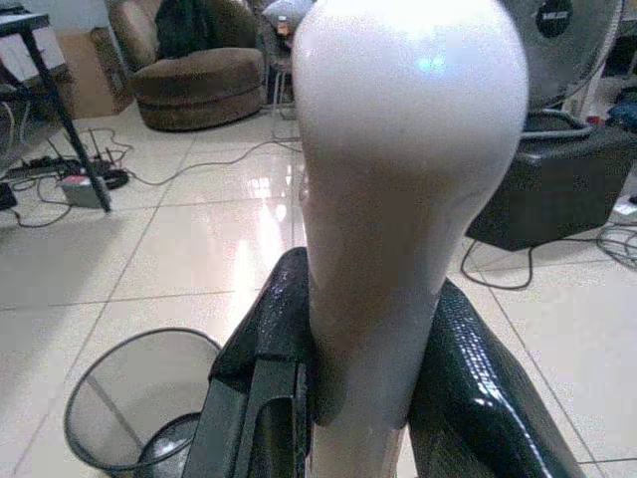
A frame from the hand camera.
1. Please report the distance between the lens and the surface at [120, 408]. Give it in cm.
67.9 cm
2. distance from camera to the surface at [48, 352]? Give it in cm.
97.0 cm
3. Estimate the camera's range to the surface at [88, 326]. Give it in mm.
1031 mm
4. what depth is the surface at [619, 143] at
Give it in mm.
1096 mm
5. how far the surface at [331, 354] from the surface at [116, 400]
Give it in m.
0.734 m
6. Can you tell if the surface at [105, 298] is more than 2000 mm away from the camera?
No
